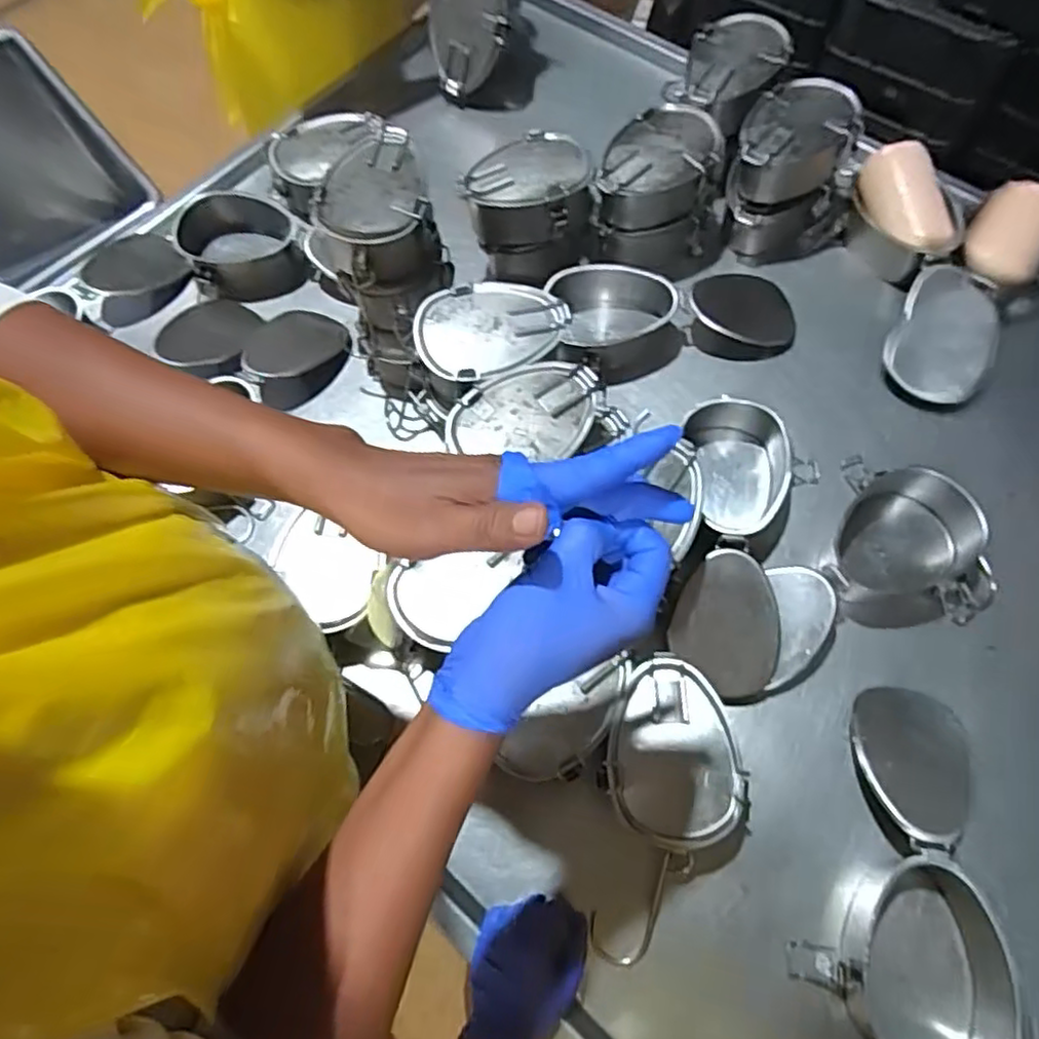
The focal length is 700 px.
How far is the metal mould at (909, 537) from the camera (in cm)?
75.7
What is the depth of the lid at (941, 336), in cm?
84.5
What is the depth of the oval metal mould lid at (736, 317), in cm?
89.7
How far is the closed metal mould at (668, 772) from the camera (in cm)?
66.4
